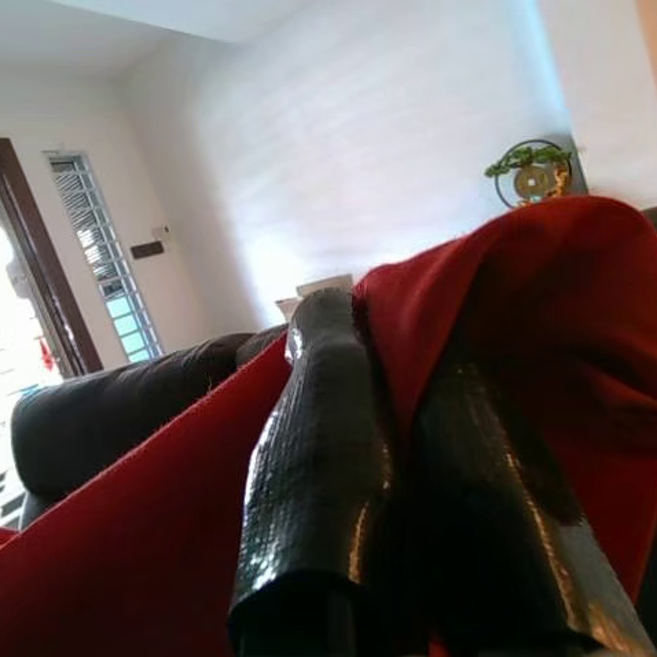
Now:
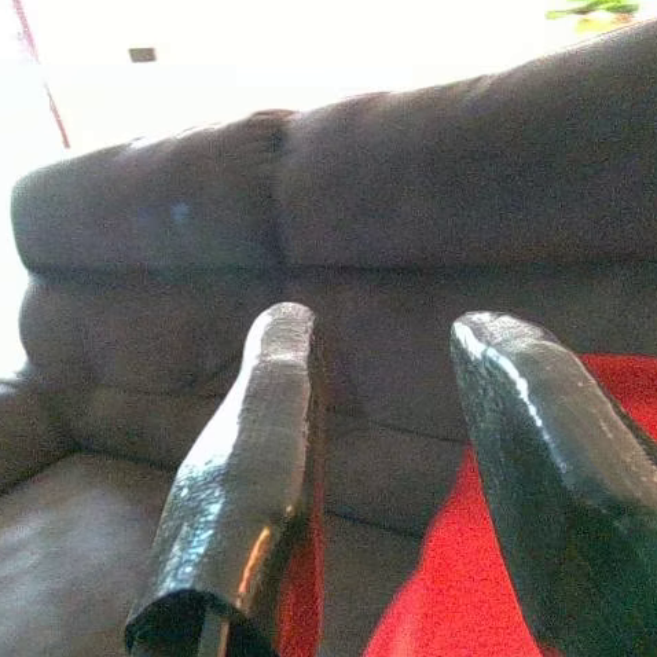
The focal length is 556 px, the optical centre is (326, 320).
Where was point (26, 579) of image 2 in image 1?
out of view
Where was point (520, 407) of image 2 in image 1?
on the gripper
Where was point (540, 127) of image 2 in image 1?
hidden
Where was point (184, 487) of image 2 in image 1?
on the gripper
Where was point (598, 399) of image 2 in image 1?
on the gripper
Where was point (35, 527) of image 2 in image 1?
out of view
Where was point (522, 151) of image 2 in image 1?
hidden
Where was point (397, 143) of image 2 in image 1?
hidden
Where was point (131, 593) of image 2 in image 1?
out of view
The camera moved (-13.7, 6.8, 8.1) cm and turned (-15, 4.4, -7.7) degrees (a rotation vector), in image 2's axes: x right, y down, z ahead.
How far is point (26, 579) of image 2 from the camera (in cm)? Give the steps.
Same point in image 1: out of view, so can't triangulate
Estimated depth ~ 67.3 cm
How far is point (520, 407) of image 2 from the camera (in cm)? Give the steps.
Same point in image 1: it moves with the camera, so can't triangulate
Estimated depth ~ 6.8 cm
